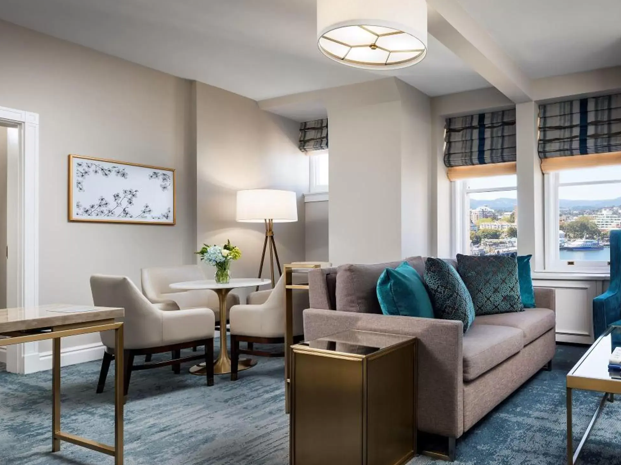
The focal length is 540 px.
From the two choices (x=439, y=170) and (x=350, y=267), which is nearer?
(x=350, y=267)

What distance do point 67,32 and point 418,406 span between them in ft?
12.3

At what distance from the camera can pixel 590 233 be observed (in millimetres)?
5117

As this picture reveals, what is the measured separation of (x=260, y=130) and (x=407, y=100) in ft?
5.68

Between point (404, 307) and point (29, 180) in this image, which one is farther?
point (29, 180)

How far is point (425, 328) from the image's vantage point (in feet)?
7.68

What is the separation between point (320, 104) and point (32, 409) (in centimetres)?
401

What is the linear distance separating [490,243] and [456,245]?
0.36 m

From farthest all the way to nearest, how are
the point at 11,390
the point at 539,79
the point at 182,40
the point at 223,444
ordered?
the point at 539,79 > the point at 182,40 > the point at 11,390 > the point at 223,444

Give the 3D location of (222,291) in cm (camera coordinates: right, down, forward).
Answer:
(-65, 44, 401)

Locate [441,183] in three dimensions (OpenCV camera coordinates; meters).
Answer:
(1.45, -0.54, 5.91)

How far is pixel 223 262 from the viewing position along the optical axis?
417cm

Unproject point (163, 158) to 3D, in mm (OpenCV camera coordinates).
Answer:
(-1385, -700, 5167)

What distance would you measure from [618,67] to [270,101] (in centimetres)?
346

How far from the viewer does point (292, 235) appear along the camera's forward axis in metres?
6.43

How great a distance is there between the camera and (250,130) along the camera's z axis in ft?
19.8

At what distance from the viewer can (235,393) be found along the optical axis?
3379 millimetres

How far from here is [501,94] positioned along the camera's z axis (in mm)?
5480

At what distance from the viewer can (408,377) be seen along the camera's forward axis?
228 centimetres

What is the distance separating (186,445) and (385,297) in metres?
1.15

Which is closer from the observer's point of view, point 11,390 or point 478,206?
point 11,390

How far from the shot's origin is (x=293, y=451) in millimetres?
2139

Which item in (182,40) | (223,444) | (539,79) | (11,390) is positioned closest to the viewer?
(223,444)
